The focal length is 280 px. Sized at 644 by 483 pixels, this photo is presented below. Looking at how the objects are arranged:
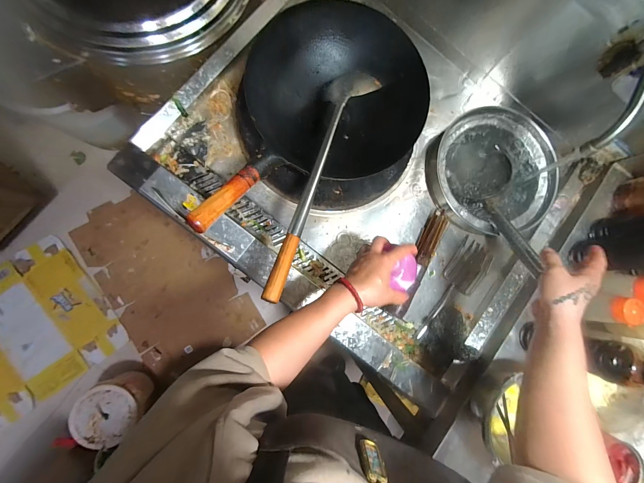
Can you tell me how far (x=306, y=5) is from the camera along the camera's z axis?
56.6cm

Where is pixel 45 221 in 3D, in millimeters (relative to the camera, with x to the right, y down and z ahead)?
(-1345, -99, 1346)

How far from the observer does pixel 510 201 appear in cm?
68.3

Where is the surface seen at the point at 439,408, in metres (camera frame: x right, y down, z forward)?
(0.267, 0.379, 0.626)

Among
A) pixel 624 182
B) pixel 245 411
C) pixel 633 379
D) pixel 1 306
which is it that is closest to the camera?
pixel 245 411

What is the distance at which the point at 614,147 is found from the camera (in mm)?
680

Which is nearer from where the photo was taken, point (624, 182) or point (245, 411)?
point (245, 411)

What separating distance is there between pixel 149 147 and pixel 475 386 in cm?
87.2

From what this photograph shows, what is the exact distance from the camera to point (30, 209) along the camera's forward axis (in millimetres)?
1313

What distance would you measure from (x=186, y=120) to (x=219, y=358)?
1.787 ft

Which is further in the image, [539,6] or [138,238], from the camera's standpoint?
[138,238]

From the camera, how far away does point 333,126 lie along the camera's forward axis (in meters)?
0.54

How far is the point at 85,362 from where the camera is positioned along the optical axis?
1349mm

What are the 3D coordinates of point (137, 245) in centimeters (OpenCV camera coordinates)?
(-91.8, 2.2, 137.3)

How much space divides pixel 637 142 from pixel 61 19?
1.35 m

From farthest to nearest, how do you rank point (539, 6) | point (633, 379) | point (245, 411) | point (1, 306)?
point (1, 306) > point (539, 6) > point (633, 379) > point (245, 411)

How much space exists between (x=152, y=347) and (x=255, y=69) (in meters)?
1.38

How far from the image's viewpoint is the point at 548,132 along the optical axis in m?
0.73

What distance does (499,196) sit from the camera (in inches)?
26.71

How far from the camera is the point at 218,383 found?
0.978ft

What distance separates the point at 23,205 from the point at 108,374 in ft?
2.90

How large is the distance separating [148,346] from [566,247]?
1676mm

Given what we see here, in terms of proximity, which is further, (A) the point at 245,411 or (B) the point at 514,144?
(B) the point at 514,144
